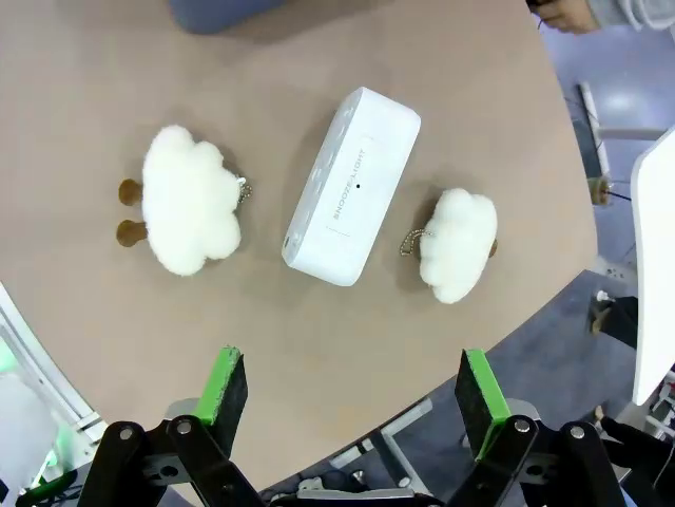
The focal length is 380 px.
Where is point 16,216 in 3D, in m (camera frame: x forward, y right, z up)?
(0.234, -0.266, 0.037)

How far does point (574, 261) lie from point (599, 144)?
1.331 m

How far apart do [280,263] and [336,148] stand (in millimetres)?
112

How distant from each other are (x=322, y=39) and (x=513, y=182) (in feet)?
0.763

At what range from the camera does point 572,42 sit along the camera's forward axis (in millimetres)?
1169

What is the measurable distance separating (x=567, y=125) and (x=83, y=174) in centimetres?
48.9

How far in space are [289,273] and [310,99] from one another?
0.467 ft

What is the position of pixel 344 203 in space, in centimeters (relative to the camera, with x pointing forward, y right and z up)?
(24.2, 0.4, 3.7)

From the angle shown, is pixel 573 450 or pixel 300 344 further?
pixel 300 344

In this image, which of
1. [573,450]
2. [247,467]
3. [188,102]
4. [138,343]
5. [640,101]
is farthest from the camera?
[640,101]

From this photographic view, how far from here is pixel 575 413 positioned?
1687 mm

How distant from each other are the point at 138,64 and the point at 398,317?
31.5 centimetres

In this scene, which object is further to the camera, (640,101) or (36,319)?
(640,101)

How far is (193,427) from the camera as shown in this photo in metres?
0.097

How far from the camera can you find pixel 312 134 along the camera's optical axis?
294 mm

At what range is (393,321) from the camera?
35.3 cm

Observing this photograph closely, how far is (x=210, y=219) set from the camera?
0.256m

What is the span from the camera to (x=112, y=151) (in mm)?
251

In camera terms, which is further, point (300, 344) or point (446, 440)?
point (446, 440)

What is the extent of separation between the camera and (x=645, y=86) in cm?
136.2

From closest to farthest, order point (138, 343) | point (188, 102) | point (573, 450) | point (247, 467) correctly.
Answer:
point (573, 450) < point (188, 102) < point (138, 343) < point (247, 467)

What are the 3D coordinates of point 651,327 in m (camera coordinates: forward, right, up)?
(0.554, 0.606, -0.129)

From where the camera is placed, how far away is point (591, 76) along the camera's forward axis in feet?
4.115
